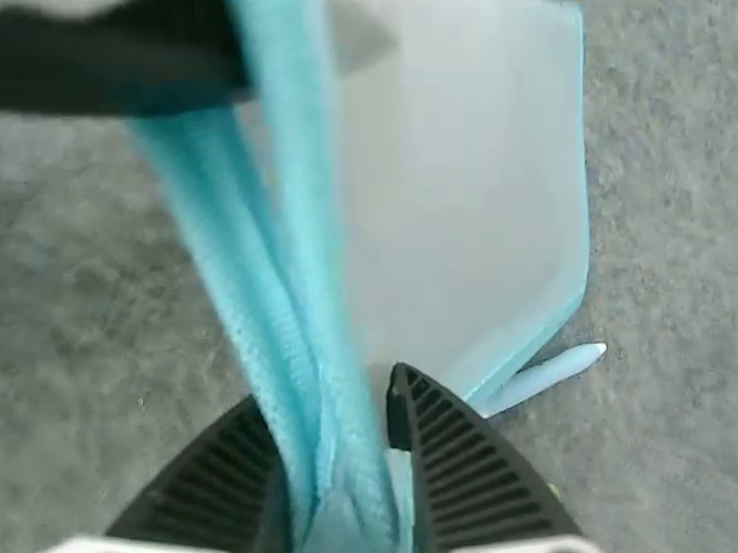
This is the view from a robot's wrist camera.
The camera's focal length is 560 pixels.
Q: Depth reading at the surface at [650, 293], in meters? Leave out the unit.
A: 0.271
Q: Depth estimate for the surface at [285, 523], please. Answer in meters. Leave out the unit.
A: 0.093
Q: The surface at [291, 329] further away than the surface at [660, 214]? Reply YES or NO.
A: NO
